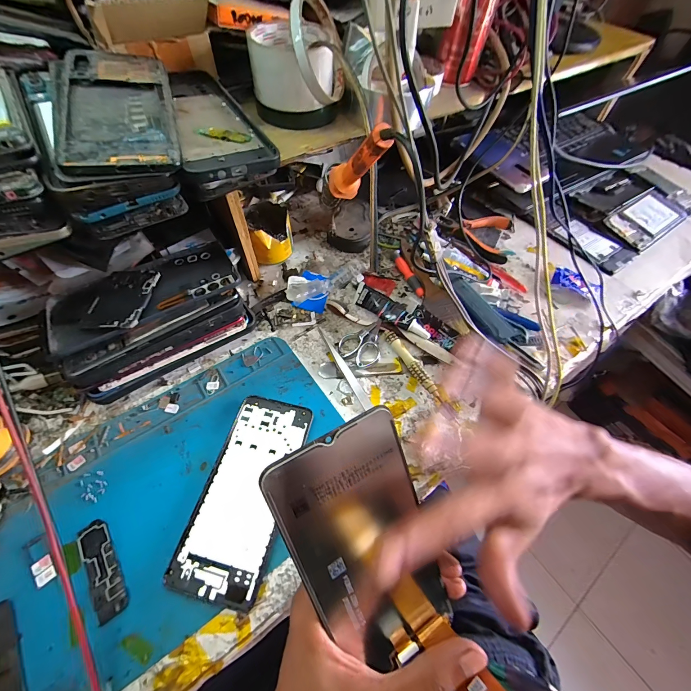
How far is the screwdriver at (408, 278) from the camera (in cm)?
42.0
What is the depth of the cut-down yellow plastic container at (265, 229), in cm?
41.7
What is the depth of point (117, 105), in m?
0.234
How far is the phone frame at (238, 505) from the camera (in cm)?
27.6
